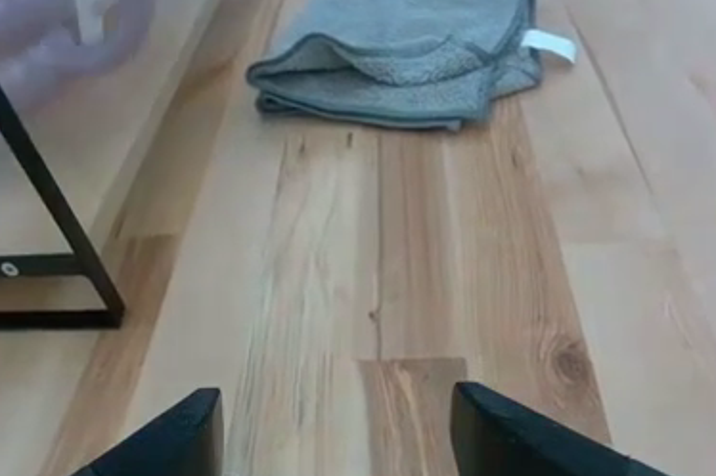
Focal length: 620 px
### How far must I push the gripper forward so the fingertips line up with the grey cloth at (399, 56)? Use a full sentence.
To be level with the grey cloth at (399, 56), the gripper must still advance 295 millimetres.

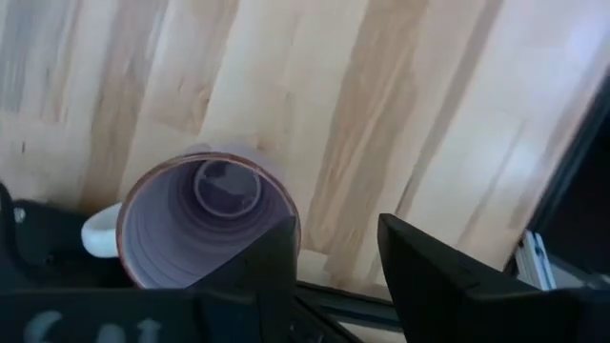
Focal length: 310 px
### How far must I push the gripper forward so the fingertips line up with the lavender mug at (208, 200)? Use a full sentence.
To be level with the lavender mug at (208, 200), the gripper must still advance 115 millimetres.

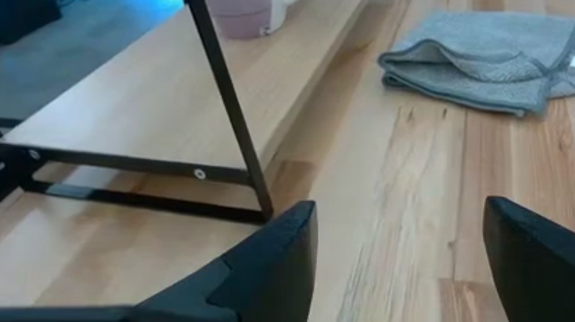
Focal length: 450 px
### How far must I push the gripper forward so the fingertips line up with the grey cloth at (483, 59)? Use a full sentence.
To be level with the grey cloth at (483, 59), the gripper must still advance 288 millimetres.

